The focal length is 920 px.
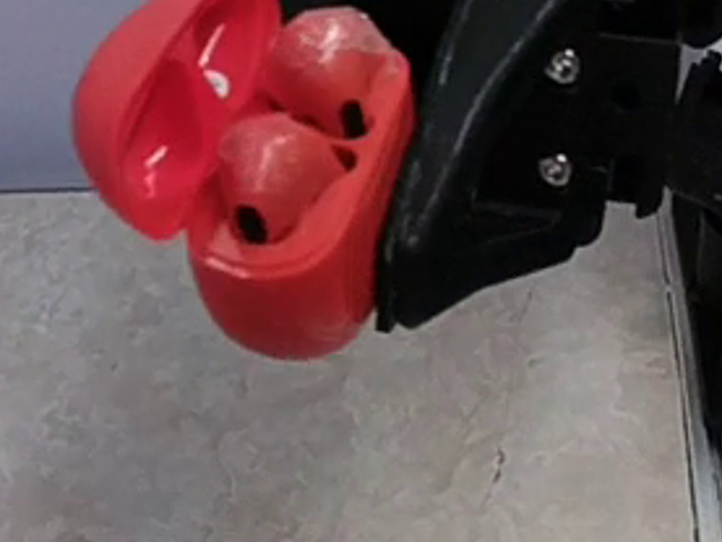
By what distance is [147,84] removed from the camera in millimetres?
108

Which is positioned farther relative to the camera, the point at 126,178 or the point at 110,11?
the point at 110,11

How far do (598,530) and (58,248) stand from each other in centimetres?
43.7

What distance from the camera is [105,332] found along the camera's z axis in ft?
1.91

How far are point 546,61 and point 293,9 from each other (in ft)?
0.15

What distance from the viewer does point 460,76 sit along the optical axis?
0.14 m

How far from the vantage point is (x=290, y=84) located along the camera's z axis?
119 mm

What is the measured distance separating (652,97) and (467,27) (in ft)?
0.18

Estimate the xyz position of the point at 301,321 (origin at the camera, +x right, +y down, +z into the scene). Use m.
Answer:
(-0.007, 0.006, 0.113)

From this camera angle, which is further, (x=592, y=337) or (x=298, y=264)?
(x=592, y=337)

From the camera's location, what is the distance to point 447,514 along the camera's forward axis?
0.45 metres

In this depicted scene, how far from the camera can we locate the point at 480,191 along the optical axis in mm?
175

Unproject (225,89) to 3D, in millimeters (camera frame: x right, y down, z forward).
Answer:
(-18, -24, 122)

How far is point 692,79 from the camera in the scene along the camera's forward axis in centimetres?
42.1

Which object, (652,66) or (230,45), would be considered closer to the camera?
(230,45)

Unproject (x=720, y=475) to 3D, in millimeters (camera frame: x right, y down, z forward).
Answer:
(178, 105, 431)

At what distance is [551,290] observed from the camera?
0.55 meters

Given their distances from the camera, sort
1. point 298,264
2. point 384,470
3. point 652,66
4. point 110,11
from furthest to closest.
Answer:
point 110,11, point 384,470, point 652,66, point 298,264

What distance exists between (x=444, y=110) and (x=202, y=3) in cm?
3.9

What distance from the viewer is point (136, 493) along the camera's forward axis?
480 millimetres

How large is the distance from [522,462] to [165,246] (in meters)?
0.31

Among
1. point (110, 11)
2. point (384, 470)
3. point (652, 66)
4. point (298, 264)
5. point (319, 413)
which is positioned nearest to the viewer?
point (298, 264)

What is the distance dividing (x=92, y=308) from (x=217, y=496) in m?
0.19
